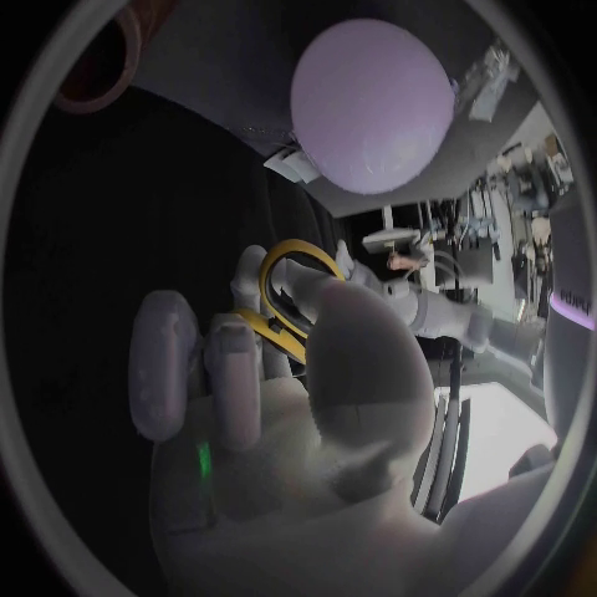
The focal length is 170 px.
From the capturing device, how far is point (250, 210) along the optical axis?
71.2cm

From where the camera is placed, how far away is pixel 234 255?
2.067ft

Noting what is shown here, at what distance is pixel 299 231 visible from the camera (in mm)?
1097

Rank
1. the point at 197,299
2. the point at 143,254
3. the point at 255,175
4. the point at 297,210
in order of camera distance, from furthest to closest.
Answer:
the point at 297,210, the point at 255,175, the point at 197,299, the point at 143,254

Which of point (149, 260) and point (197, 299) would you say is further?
point (197, 299)

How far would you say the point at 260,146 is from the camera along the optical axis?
0.945 ft

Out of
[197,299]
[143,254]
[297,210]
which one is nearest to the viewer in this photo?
[143,254]

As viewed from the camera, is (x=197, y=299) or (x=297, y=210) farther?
(x=297, y=210)

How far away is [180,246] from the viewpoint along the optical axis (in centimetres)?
44.3

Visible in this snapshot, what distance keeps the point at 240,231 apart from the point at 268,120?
0.466 metres

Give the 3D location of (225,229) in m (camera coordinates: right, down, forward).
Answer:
(-0.261, -0.209, 0.594)

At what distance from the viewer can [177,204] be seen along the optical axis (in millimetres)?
422

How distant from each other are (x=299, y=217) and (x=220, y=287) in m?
0.746

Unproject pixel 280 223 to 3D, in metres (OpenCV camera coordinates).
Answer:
(-0.076, -0.337, 0.915)

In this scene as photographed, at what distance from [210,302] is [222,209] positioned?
0.943 feet

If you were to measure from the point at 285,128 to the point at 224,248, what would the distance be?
0.428 m

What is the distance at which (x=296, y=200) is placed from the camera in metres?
1.100

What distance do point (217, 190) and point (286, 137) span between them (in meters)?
0.398

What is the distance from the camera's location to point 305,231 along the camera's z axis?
3.863ft

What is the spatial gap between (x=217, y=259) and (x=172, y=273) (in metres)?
0.173

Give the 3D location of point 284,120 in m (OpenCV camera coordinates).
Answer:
(-0.017, -0.254, 0.236)

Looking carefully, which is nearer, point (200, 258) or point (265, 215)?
point (200, 258)

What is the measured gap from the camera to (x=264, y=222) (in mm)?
791
